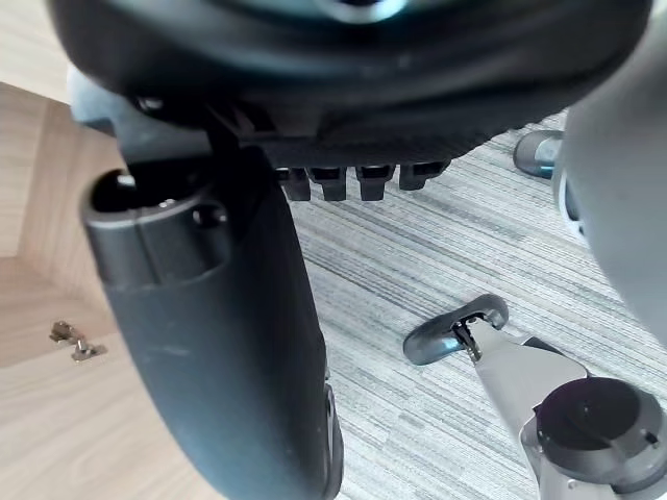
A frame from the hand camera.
What's the z-distance of point [232, 463] from the camera? Use meters.
Answer: around 0.061 m
Point [311, 156]: less than 0.042 m from camera?
Answer: no
How far is point [56, 471] from where the picture was taken? Use meters.
Answer: around 0.404 m
Of the two, point [83, 143] and point [287, 342], which one is farther back?
Answer: point [83, 143]
Guess how far point [413, 304] is from the lens. Use meters.
Answer: around 0.581 m
How far is point [229, 453] from me, looking through this camera? Use meters.
Answer: around 0.060 m
